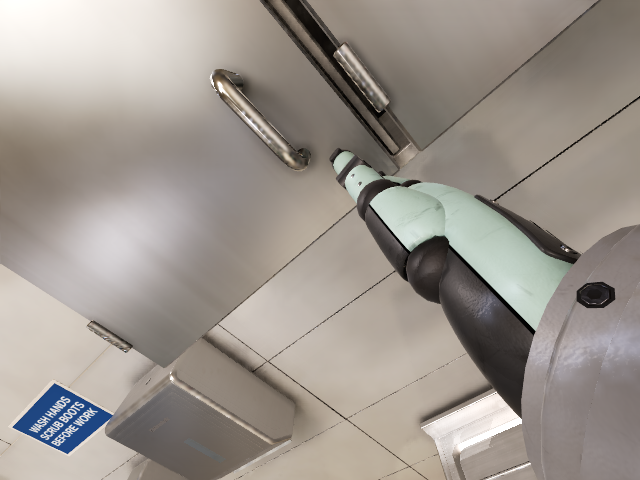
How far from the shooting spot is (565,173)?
0.492m

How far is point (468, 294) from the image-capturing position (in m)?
0.061

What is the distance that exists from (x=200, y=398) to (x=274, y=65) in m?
0.633

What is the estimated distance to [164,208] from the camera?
0.818ft

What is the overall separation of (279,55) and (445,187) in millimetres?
164

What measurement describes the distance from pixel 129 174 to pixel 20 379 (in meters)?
0.953

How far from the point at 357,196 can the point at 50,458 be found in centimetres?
142.3

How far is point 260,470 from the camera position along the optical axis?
36.32 inches

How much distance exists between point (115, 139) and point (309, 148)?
154 mm

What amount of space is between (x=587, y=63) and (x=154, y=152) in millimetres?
595

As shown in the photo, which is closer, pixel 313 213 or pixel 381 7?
pixel 381 7

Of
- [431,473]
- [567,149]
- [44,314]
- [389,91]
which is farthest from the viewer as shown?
[431,473]

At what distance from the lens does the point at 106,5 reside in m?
0.189

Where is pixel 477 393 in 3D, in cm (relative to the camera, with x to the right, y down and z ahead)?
(40.3, 39.3, 73.2)

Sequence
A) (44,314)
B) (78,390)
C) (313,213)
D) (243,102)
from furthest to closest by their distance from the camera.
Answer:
(78,390) > (44,314) > (313,213) > (243,102)

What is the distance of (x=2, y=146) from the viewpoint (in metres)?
0.232

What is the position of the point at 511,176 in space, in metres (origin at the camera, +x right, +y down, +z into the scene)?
(0.333, -0.110, 0.497)

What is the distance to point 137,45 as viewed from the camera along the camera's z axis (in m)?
0.198

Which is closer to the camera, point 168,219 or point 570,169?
point 168,219

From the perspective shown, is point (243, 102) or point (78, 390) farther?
point (78, 390)

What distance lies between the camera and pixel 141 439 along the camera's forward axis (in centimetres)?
65.6

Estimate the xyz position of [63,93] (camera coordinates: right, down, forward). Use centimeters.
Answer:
(-19.1, -10.9, 21.3)

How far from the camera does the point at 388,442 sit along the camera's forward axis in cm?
83.4
